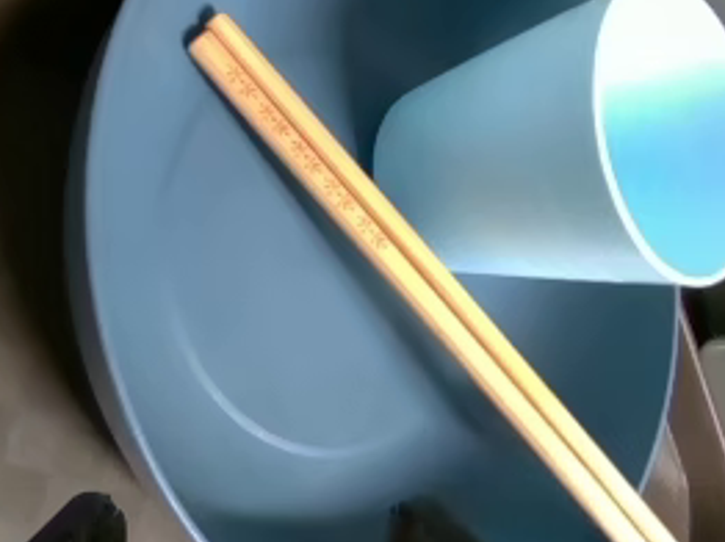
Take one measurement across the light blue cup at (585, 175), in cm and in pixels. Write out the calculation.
Actual span: about 6.7 cm
Opposite edges: (518, 34), (635, 281)
Span in pixels = sqrt((635 - 518)^2 + (281 - 34)^2) = 273 px
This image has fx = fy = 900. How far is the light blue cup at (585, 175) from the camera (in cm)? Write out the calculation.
Distance = focal length * actual span / span in pixels = 900 * 6.7 / 273 = 22.1 cm
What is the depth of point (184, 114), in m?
0.232
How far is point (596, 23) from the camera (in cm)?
20.2
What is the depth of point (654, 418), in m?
0.263
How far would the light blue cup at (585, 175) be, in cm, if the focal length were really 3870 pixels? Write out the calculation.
Distance = focal length * actual span / span in pixels = 3870 * 6.7 / 273 = 95.0 cm
